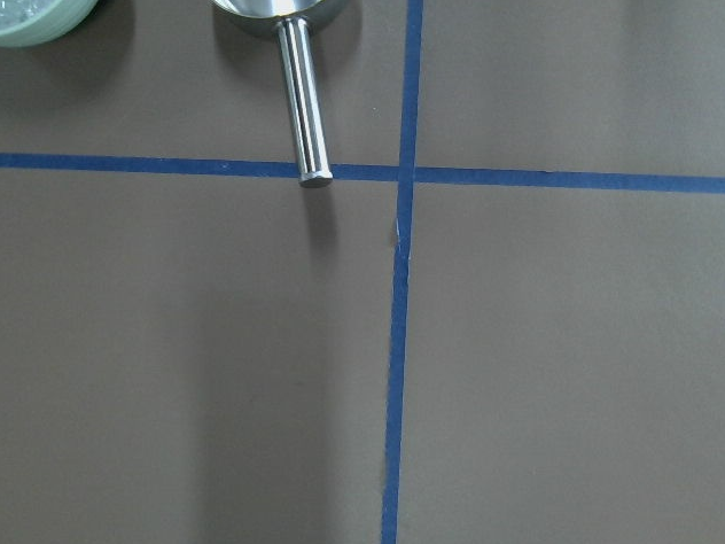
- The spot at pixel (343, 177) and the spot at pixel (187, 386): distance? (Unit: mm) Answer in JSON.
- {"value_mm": 170}
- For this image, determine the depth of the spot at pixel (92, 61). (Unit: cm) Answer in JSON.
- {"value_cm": 35.1}
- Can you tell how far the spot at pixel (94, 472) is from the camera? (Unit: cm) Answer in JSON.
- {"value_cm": 34.9}
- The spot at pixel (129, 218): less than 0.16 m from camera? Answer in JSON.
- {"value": false}
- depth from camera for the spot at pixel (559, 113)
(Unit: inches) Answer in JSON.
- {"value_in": 13.2}
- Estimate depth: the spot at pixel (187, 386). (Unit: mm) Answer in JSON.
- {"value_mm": 346}
